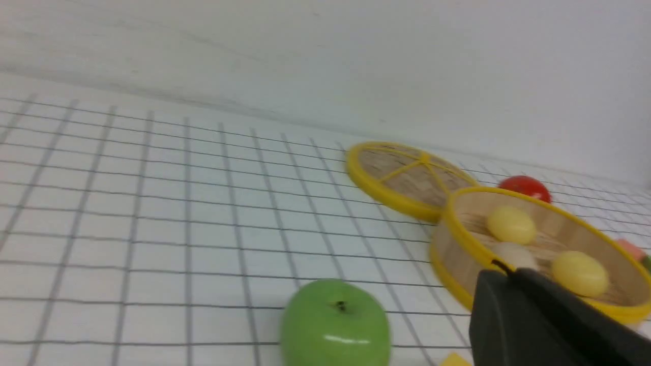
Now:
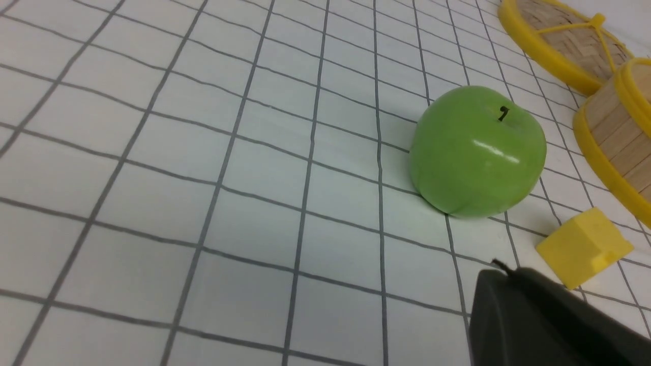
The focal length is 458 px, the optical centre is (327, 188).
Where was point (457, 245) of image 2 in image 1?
out of view
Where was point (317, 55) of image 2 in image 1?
[183, 270]
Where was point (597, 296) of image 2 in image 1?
out of view
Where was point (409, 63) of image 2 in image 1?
[273, 247]
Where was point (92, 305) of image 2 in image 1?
out of view
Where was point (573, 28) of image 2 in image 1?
[407, 169]
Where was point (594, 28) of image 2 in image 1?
[424, 163]
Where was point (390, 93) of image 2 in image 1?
[260, 285]
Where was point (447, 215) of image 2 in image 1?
out of view
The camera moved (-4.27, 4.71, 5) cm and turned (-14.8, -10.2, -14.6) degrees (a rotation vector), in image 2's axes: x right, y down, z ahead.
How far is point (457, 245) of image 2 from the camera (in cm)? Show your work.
Match in image 1: out of view, so can't triangulate
Depth ~ 28.2 cm
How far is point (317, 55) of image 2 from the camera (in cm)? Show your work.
Match in image 1: (183, 270)
Lens distortion: small
Without the rotation = (183, 270) rotated by (14.8, 10.2, 14.6) degrees = (268, 124)
Parallax in y = 124 - 55 = 69 px
Pixels from centre = 124 - 188 = -64 px
Depth = (focal length * move down - pixels from centre * move ahead) / parallax = (458 * 4.71 - (-64) * 5) / 69 = (2157.18 - (-320)) / 69 = 2477.18 / 69 = 35.9 cm
